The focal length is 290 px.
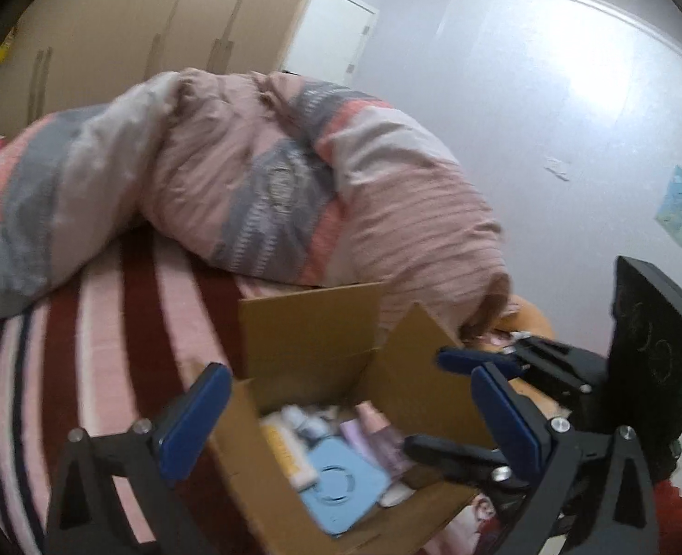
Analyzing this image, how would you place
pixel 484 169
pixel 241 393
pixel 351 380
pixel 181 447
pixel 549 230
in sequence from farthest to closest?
1. pixel 484 169
2. pixel 549 230
3. pixel 351 380
4. pixel 241 393
5. pixel 181 447

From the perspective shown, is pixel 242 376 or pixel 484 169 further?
pixel 484 169

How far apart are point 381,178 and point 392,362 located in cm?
21.8

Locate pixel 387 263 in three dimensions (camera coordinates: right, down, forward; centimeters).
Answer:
(5.3, -1.6, 32.1)

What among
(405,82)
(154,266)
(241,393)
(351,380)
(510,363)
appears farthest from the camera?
(405,82)

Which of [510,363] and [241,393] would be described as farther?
[241,393]

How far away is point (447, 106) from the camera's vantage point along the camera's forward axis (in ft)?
5.774

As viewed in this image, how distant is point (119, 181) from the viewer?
1.035ft

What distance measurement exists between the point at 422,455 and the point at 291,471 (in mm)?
149

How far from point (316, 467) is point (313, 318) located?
145 millimetres

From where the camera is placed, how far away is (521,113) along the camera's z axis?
1364 mm

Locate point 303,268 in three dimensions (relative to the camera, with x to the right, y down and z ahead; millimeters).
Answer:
(-61, -15, 462)

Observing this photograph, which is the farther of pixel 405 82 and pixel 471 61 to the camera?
pixel 405 82

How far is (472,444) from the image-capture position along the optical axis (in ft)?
0.658

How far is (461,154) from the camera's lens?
1771 mm

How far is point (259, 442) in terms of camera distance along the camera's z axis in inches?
6.64

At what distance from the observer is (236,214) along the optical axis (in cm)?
42.8

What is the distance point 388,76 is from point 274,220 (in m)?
2.442

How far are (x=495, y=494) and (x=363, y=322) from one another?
19.2 centimetres

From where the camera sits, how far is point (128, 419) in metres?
0.223

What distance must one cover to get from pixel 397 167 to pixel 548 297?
171.5 cm

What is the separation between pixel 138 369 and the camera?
277 mm

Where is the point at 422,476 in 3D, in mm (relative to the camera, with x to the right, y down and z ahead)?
(83, 207, 234)
